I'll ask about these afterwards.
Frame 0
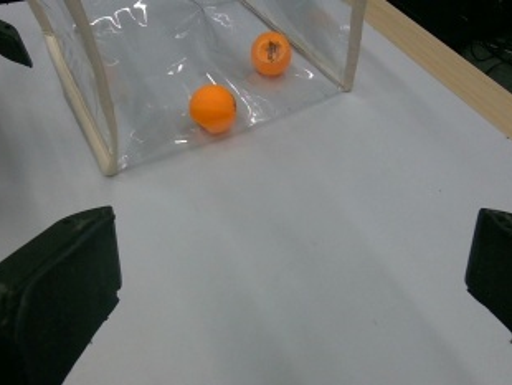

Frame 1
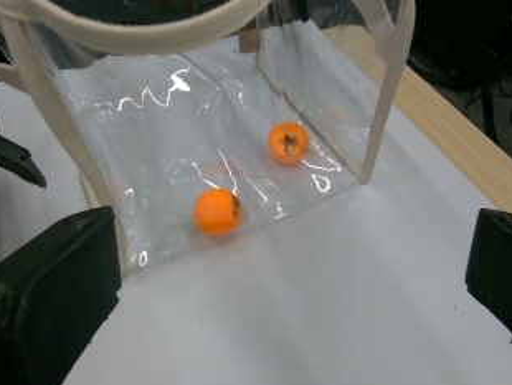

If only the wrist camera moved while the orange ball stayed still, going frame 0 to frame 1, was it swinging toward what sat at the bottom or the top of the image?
the top
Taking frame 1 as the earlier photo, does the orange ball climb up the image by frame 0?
yes
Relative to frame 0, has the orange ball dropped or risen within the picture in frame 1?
dropped
